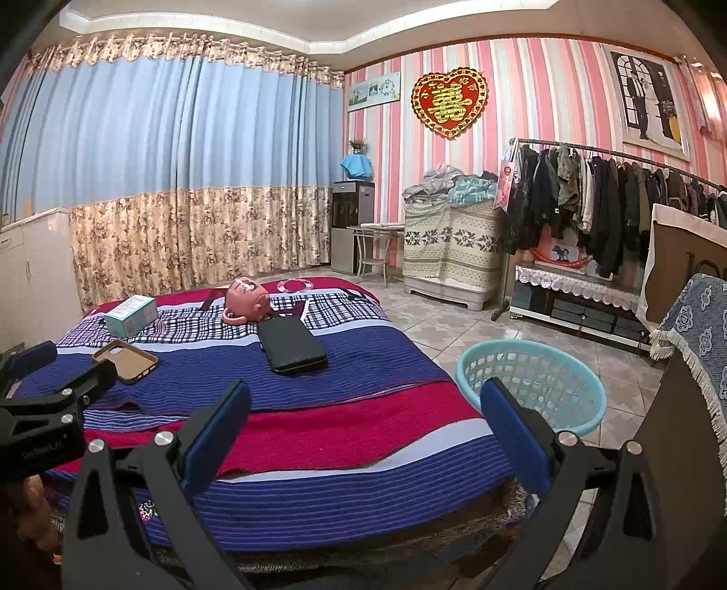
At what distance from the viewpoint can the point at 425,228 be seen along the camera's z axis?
2194 millimetres

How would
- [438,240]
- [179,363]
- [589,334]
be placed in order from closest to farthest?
[179,363]
[589,334]
[438,240]

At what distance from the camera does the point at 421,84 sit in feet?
7.459

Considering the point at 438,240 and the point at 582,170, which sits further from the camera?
the point at 438,240

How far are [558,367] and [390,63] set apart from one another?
3497mm

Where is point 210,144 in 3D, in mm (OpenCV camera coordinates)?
(-1437, -1434, 2030)

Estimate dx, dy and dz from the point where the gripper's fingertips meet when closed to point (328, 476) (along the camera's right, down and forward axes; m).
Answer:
(-0.033, 0.121, 0.080)

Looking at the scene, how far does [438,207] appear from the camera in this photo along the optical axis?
6.769ft

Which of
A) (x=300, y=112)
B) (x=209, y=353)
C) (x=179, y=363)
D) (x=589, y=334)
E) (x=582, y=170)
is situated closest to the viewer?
(x=179, y=363)

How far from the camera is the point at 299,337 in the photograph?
0.431m

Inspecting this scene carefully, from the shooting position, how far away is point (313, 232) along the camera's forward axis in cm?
315.3

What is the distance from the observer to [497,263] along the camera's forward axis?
6.690ft

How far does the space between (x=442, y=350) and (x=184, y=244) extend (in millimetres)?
2315

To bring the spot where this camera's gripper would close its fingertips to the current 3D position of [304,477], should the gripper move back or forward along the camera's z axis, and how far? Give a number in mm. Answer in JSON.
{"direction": "forward", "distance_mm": 76}

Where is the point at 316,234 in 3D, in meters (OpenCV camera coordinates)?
(-0.565, -0.742, 3.188)

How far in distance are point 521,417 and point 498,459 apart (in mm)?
203

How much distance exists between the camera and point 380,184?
9.742 feet

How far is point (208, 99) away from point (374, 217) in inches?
88.29

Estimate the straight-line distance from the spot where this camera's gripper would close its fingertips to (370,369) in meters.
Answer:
0.257

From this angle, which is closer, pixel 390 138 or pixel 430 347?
pixel 430 347

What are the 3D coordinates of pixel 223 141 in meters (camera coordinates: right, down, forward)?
(-1.349, -1.489, 2.119)

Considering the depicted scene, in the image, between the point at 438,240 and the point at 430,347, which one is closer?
the point at 430,347

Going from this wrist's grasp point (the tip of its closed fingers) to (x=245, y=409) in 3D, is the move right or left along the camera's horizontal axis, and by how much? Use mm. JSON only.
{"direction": "left", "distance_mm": 46}

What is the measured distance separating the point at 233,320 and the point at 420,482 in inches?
16.53

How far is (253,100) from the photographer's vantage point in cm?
217.7

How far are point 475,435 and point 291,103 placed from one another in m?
3.340

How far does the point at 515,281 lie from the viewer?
74.65 inches
